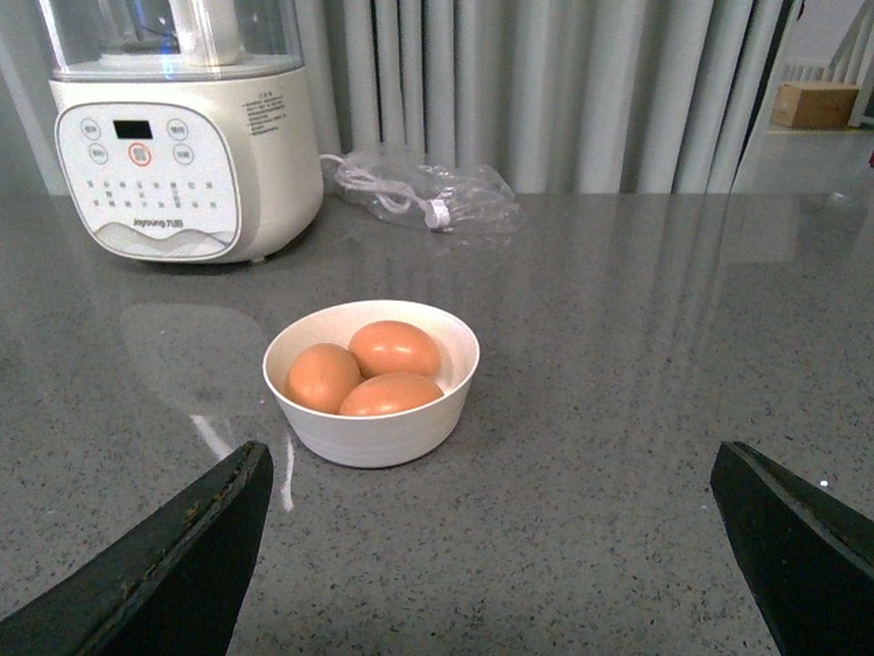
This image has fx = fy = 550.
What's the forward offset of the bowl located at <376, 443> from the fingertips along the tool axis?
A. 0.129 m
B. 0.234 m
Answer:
A
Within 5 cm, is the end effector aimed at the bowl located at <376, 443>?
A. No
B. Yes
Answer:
A
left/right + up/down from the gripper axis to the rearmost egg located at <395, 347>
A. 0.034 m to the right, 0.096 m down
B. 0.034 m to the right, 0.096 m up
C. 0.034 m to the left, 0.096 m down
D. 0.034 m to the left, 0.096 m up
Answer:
C
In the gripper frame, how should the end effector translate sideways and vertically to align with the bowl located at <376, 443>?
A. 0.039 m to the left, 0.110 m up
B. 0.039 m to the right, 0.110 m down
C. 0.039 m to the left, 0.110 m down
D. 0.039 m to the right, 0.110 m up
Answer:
C
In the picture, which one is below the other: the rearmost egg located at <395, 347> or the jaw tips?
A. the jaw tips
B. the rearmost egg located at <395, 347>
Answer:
A
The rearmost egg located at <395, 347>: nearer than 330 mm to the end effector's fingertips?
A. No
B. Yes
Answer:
B
